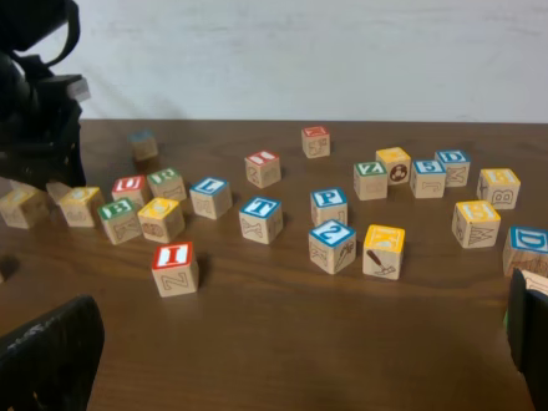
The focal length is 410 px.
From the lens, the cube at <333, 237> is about 33.6 centimeters away.
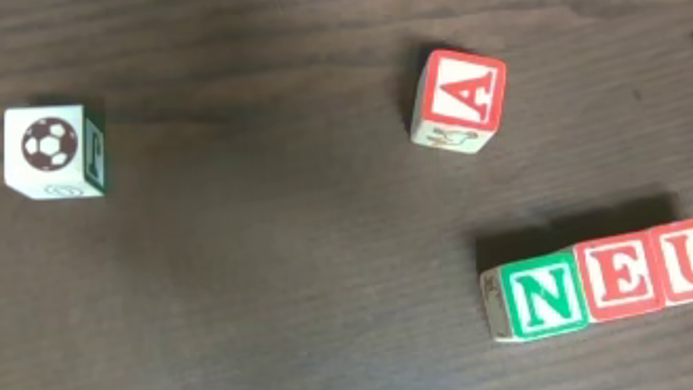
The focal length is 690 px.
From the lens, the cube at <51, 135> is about 25.8 centimeters away.
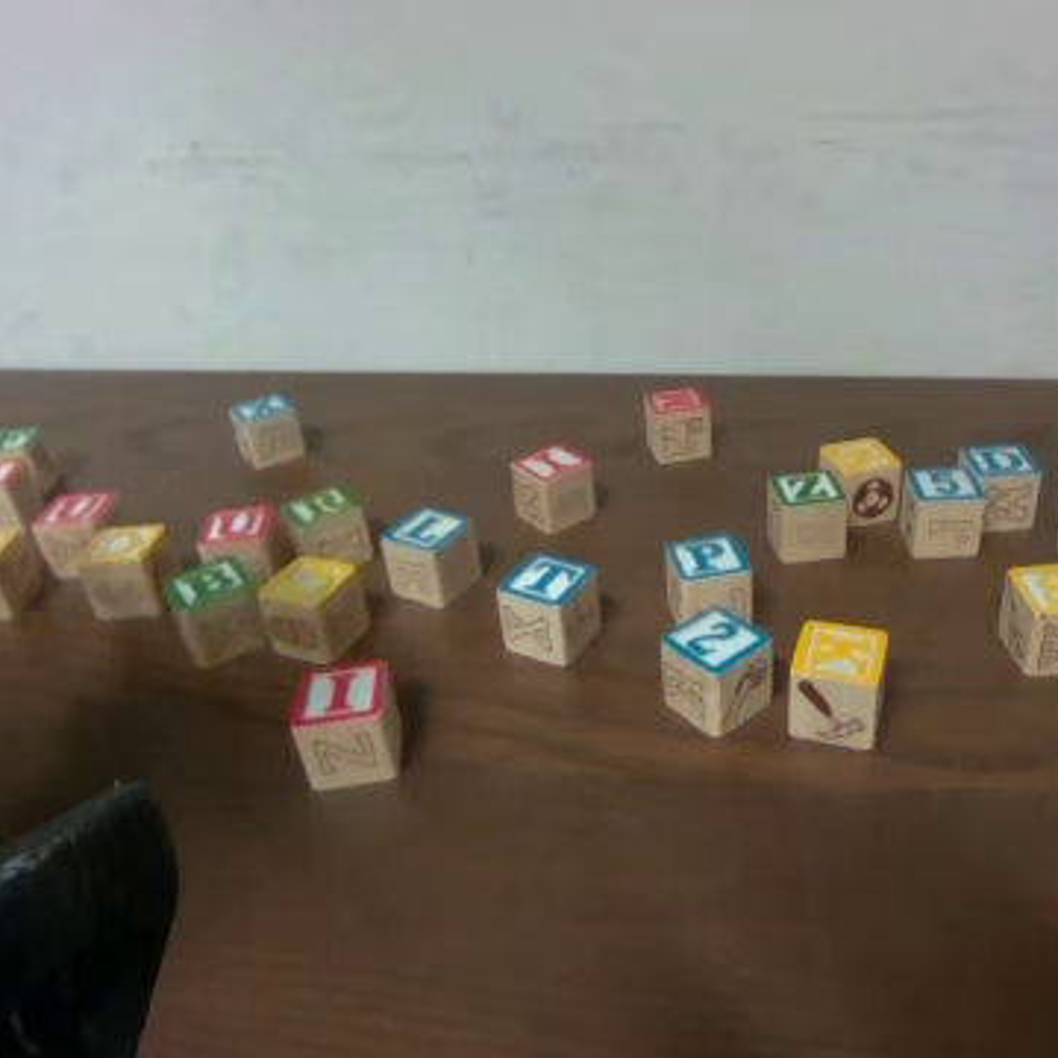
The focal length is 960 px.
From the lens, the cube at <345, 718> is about 31.7 centimeters away.
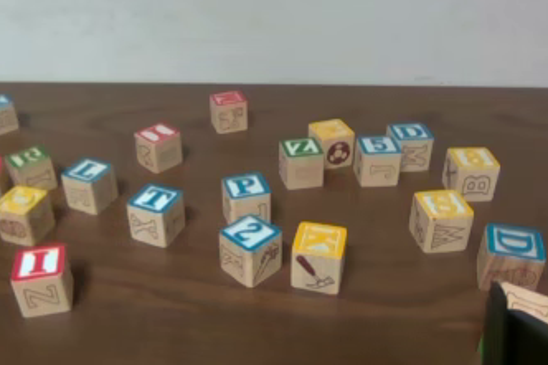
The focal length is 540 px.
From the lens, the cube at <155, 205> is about 37.0 centimeters away.
